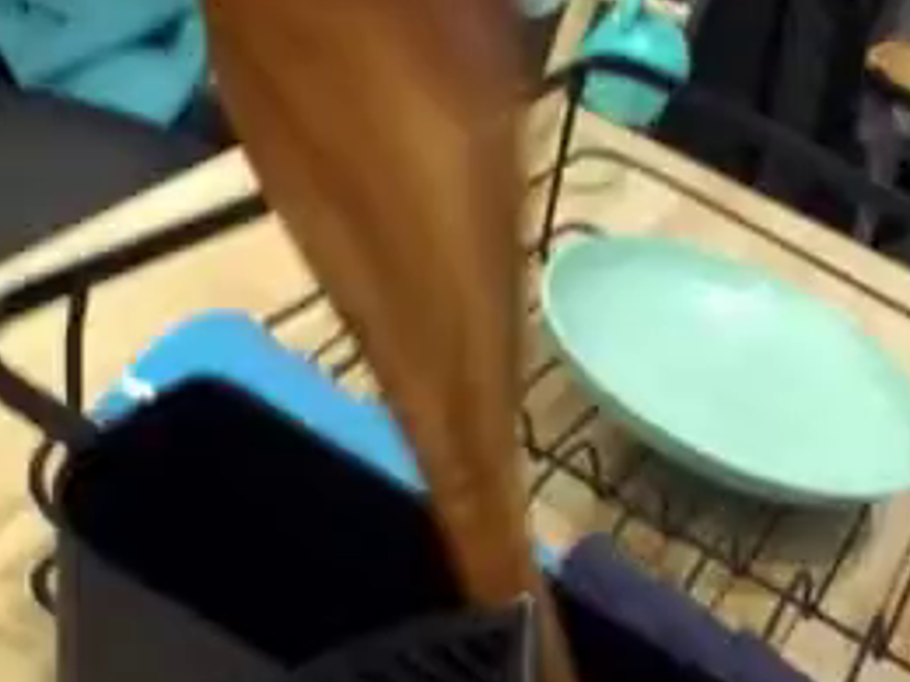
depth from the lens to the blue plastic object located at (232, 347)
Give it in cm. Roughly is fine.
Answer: Maybe 31 centimetres.
